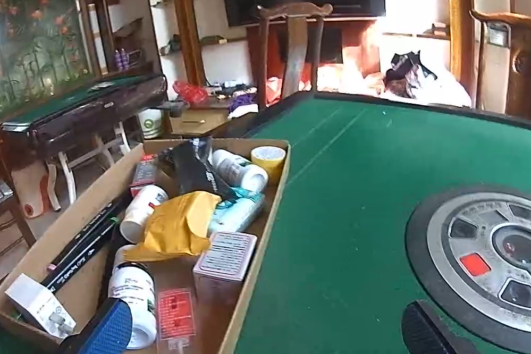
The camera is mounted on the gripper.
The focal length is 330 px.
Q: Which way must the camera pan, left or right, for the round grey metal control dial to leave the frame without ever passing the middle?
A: left
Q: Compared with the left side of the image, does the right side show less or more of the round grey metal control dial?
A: more
